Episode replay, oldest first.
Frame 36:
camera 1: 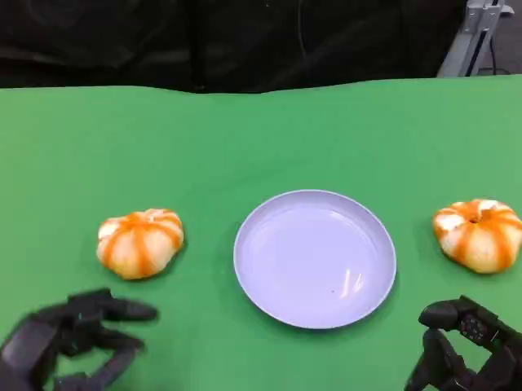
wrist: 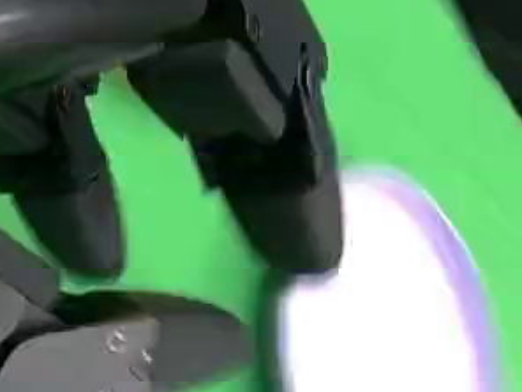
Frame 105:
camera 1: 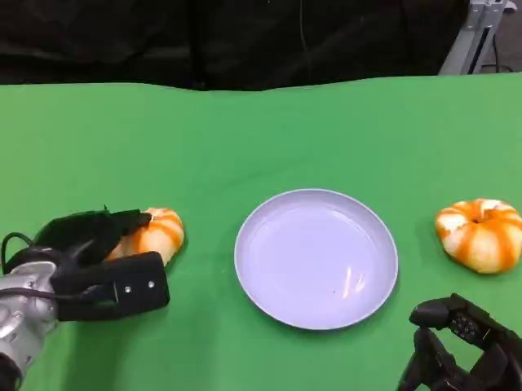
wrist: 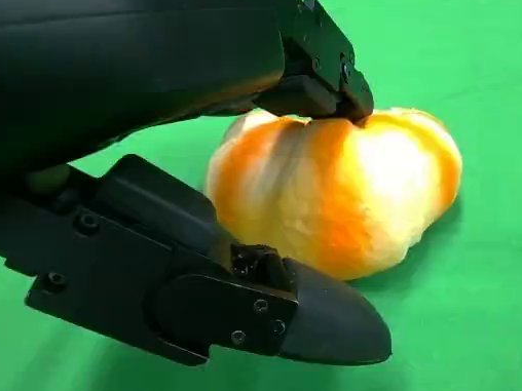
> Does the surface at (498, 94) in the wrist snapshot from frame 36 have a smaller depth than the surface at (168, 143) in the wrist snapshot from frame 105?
No.
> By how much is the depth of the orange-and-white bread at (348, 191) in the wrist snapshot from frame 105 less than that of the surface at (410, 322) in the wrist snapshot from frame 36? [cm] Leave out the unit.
27.7
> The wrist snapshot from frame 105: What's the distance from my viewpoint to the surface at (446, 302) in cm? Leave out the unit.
14.4
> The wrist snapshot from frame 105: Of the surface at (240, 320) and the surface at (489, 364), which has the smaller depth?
surface at (240, 320)
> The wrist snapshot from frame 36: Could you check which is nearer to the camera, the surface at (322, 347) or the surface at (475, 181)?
surface at (322, 347)
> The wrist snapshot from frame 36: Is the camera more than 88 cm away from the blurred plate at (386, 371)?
No.
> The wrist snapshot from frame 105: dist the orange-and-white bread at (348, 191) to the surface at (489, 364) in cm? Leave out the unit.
7.3
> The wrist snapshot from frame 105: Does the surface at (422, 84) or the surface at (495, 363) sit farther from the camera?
surface at (422, 84)
